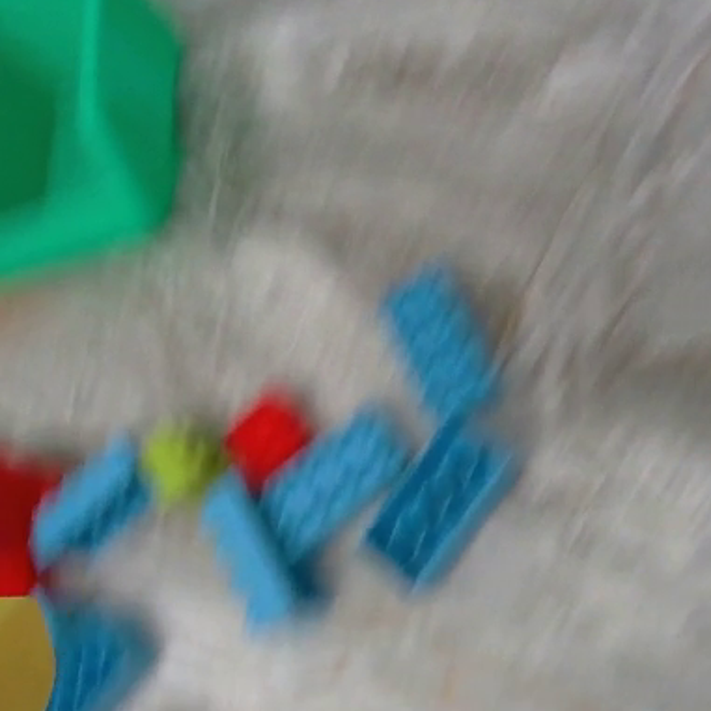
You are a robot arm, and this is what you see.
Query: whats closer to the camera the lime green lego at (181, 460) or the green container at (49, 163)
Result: The lime green lego.
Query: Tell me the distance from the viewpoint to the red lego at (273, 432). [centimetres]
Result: ~32.3 cm.
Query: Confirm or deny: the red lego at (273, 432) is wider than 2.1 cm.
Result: Yes.
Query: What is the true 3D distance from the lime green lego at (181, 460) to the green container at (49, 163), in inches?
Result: ~10.4 in.
